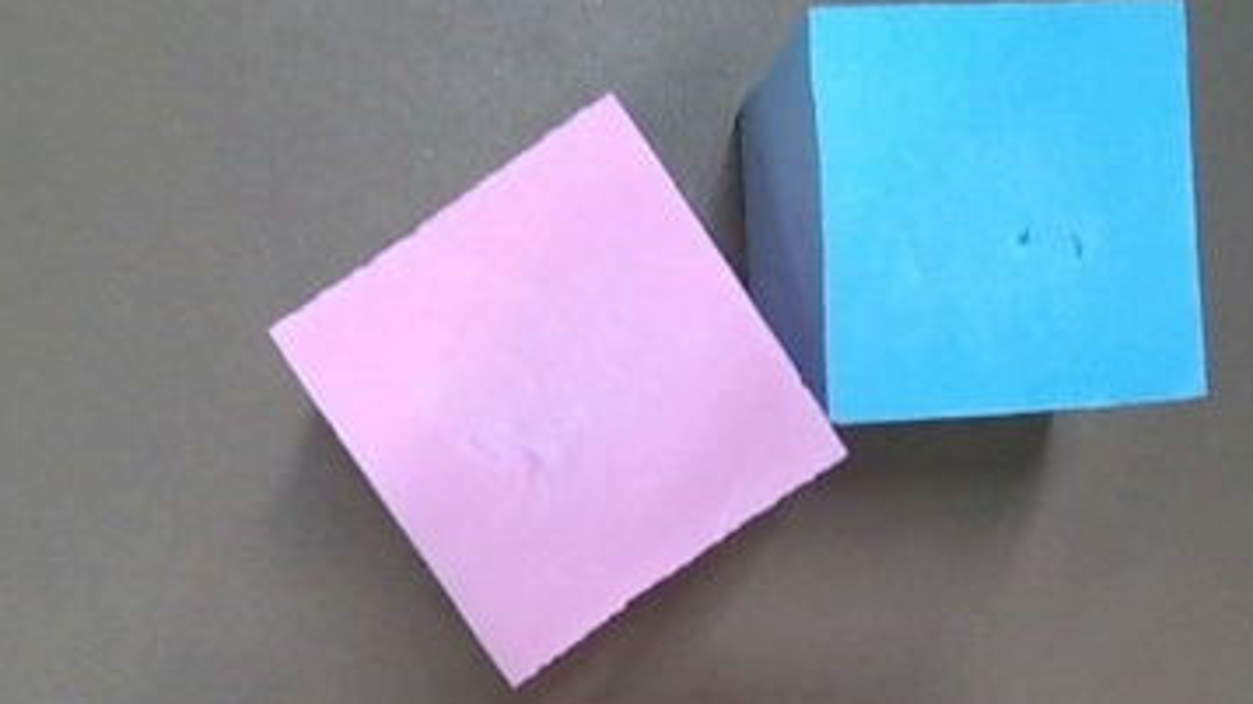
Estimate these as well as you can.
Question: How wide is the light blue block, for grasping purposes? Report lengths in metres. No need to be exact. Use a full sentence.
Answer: From the image, the width of the light blue block is estimated at 0.07 m.

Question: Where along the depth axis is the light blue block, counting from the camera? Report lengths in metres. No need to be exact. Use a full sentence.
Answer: The distance from the camera to the light blue block is 0.20 m.

